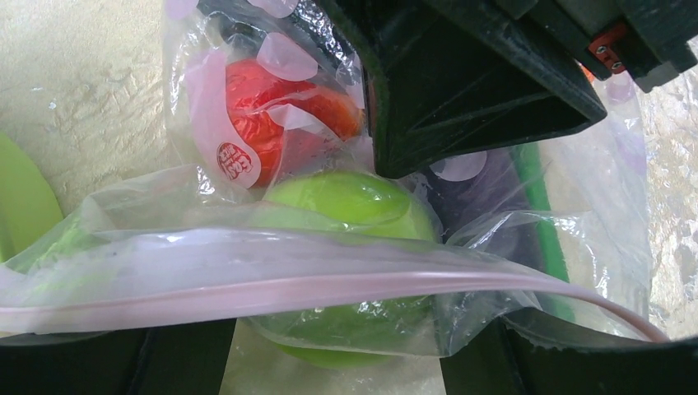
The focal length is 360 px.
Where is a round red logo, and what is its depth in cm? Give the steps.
Location: (234, 158)
Edge pixels: (219, 147), (243, 171)
Apparent size = sqrt((243 - 219)^2 + (171 - 147)^2) = 34 px
Actual size: about 1.4 cm
Depth = focal length * actual size / apparent size = 360 * 1.4 / 34 = 14.8 cm
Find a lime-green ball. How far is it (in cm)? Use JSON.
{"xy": [355, 197], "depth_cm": 11.8}
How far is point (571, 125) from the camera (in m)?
0.094
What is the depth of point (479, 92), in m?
0.095
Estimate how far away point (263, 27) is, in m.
0.150
